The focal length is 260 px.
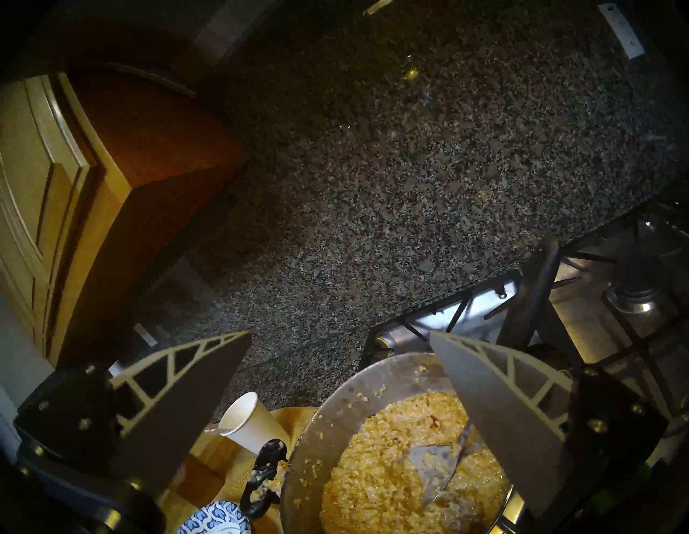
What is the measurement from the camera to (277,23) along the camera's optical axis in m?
0.371

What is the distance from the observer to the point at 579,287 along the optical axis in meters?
0.324

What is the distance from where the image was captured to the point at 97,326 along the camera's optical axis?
2.972ft

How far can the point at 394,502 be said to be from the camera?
0.642 feet

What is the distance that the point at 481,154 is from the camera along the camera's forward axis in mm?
416

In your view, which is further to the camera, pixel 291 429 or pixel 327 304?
pixel 327 304

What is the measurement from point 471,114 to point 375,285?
1.226ft

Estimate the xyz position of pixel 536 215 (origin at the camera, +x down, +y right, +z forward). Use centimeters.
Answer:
(-8.9, 35.6, 43.3)

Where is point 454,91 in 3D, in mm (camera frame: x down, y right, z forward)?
(-279, 184, 384)

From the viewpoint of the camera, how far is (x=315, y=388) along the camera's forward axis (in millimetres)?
549

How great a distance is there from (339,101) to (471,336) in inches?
17.43

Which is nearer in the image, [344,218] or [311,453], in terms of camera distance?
[311,453]

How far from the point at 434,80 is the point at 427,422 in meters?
0.479

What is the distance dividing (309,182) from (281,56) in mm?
229

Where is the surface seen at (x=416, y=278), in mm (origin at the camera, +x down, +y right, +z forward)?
(30, 163, 552)

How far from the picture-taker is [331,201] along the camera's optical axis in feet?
1.708

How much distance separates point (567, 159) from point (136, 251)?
84.8 centimetres

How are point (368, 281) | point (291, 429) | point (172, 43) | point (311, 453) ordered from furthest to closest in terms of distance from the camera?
point (368, 281)
point (291, 429)
point (172, 43)
point (311, 453)

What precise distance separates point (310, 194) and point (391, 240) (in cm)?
18.9

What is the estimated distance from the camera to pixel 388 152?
0.453 m

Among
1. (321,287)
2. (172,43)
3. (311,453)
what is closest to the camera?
(311,453)

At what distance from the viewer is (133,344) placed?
1.029m

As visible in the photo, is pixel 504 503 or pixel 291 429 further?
pixel 291 429
